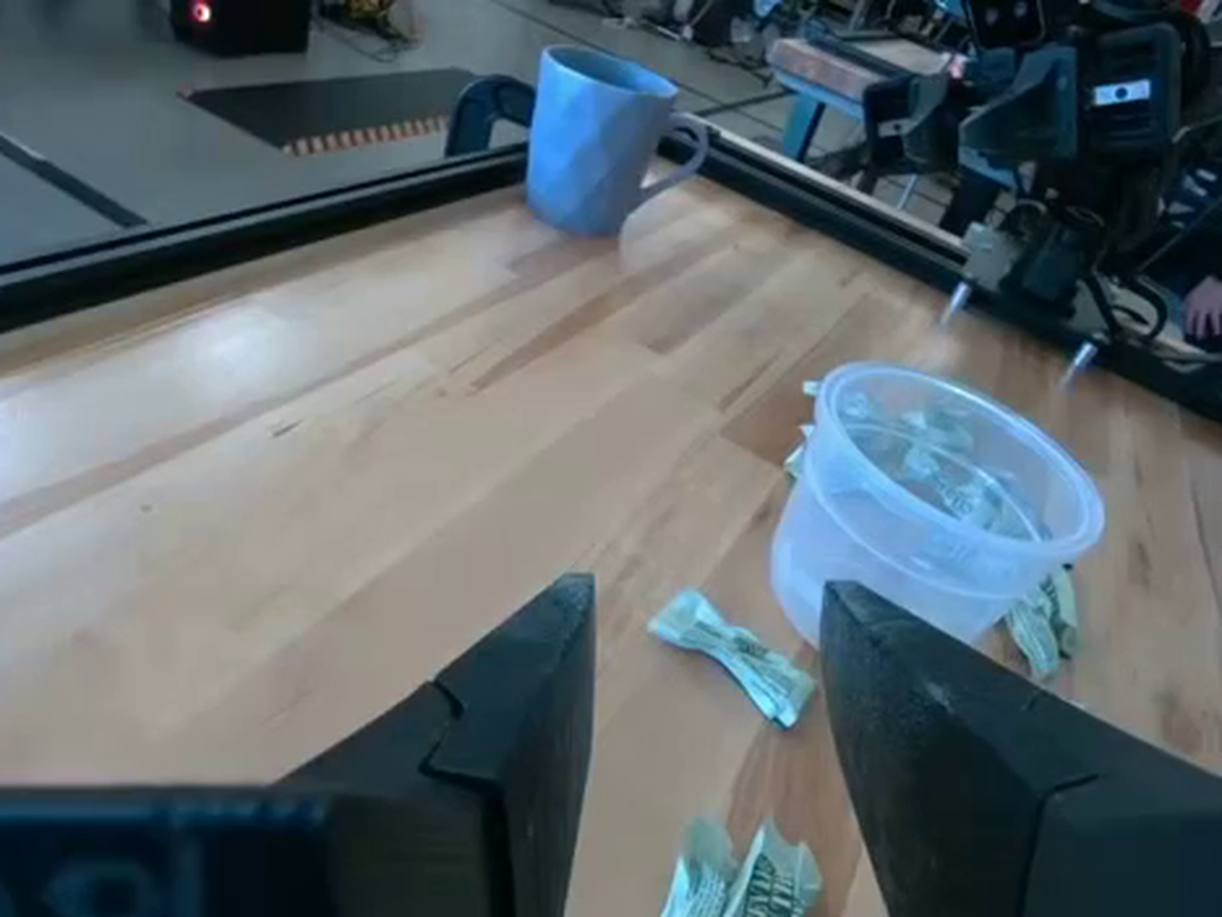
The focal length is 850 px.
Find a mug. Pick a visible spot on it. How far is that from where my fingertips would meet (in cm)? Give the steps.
Where the fingertips would meet: pixel (721, 626), depth ≈ 11.0 cm
Mug: pixel (604, 116), depth ≈ 51.6 cm
Forward = object depth - fingertip depth = 51.6 - 11.0 = 40.6 cm
Right of the fingertips ≈ -3.4 cm
Down from the fingertips ≈ -24.1 cm
Straight-line distance = √(forward² + right² + down²) = √(40.6² + (-3.4)² + (-24.1)²) = 47.3 cm
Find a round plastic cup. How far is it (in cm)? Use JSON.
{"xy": [889, 500], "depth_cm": 28.7}
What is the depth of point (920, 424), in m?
0.342
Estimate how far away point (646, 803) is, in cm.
24.9
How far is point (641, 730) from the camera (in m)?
0.270
